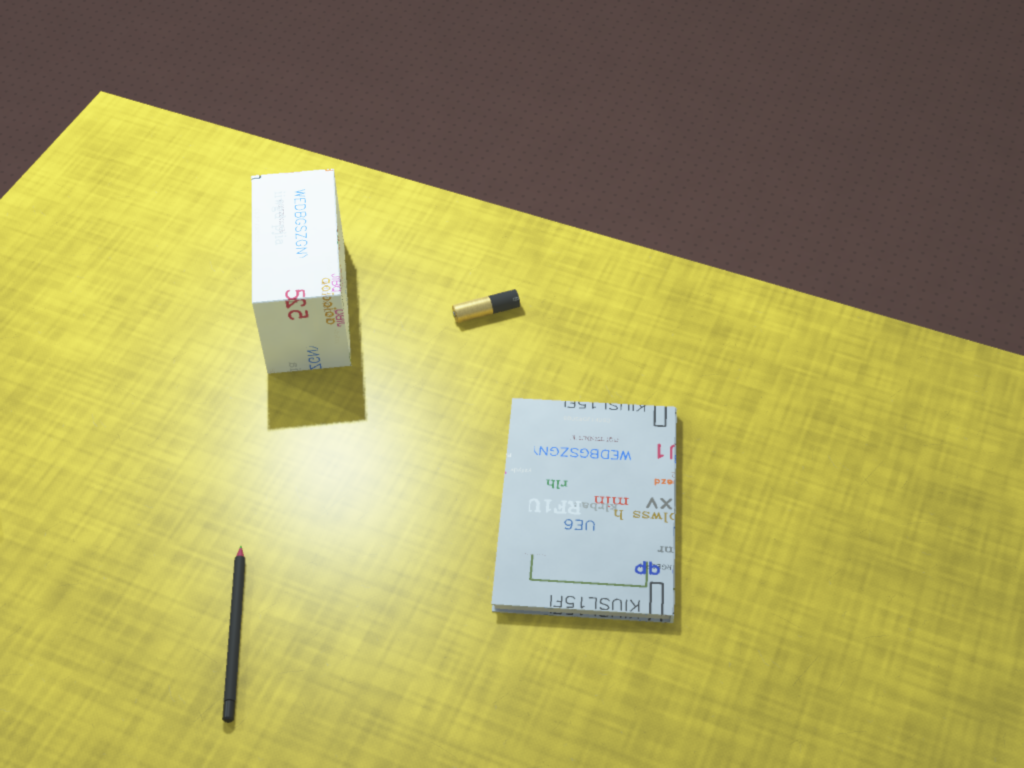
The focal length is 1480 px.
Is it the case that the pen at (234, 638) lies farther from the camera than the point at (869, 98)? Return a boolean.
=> False
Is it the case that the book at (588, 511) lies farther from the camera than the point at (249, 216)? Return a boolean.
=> False
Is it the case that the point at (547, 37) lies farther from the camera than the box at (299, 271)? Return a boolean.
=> True
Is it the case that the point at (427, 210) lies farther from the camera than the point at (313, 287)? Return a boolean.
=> True
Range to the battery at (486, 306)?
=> It's 1110 millimetres away.
